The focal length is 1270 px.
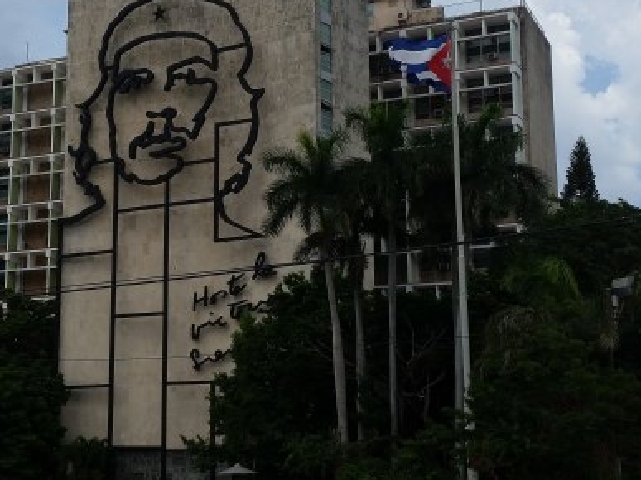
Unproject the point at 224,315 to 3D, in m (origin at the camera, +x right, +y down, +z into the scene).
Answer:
(-5.13, 4.01, 67.60)

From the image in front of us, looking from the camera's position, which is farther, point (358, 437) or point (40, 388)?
point (40, 388)

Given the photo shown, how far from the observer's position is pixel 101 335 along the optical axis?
71519 mm

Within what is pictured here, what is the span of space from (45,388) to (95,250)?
8830mm

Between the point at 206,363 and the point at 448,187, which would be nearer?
the point at 448,187

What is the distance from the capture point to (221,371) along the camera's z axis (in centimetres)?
6689

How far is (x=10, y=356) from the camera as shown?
7066 centimetres

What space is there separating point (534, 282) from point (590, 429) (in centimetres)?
976

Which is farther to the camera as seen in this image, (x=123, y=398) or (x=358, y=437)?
(x=123, y=398)

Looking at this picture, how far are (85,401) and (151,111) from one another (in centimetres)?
1694

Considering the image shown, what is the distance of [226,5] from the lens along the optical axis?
71.2m

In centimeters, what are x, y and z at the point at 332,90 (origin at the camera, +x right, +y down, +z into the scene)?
(63, -834, 7043)

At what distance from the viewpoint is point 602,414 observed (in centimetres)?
3704

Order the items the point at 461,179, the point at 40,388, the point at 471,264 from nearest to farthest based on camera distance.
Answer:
the point at 461,179, the point at 471,264, the point at 40,388

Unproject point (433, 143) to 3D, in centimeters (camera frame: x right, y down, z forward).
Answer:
(422, -367, 4814)

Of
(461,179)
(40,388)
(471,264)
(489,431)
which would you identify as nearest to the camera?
(489,431)

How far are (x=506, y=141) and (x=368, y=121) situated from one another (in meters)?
5.50

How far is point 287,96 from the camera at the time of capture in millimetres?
68814

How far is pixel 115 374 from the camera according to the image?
70492 millimetres

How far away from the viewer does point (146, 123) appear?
7233 centimetres

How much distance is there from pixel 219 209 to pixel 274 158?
17.4 metres

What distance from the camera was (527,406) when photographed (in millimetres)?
37368

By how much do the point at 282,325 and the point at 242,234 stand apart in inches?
503
